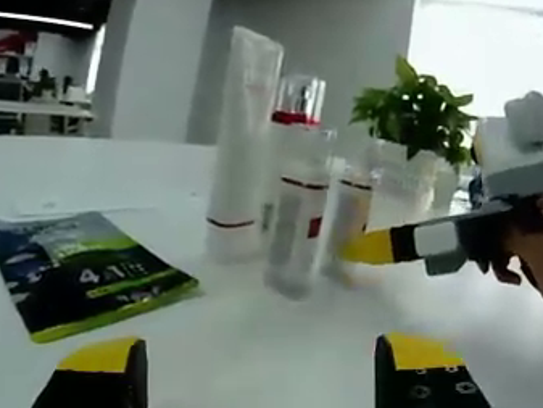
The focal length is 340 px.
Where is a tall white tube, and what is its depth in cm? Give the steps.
Location: (256, 55)
Edge pixels: (231, 260), (256, 34)
Size in the image = √((256 − 231)² + (260 − 34)²) = 227 px
True size ≈ 18.2 cm
Distance = focal length × true size / size in the image = 340 × 18.2 / 227 = 27.3 cm
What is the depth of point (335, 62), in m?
2.436
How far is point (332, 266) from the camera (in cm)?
30.5
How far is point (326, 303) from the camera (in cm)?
23.7
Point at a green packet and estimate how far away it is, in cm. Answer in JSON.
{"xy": [78, 276], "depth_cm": 19.9}
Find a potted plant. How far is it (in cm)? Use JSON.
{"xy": [418, 115], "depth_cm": 80.9}
